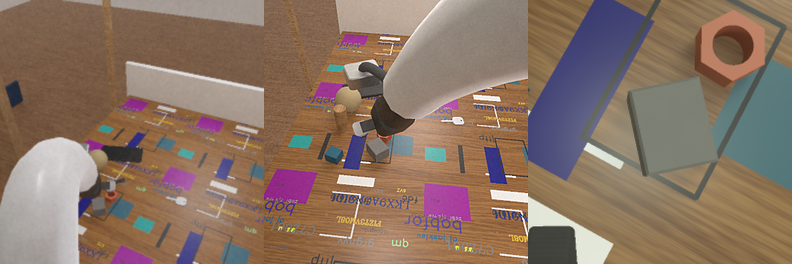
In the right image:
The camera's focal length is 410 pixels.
Please determine how far apart the point at (714,89) and the point at (581,254) are. (Unit: inches) Tell me briefly. Answer: Looks like 4.4 in.
Please determine how far apart the nut located at (742,36) and the block located at (671,126) are. (Unit: inches) Tell me briefly. Answer: Looks like 2.7 in.
Please determine how far apart the point at (773,186) and the point at (553,194) are. (Unit: inches) Tell me briefly. Answer: Looks like 4.6 in.
Depth estimate for the nut located at (742,36), please. (Unit: inches) Answer in a sentence. Answer: It's roughly 8.7 in from the lens.
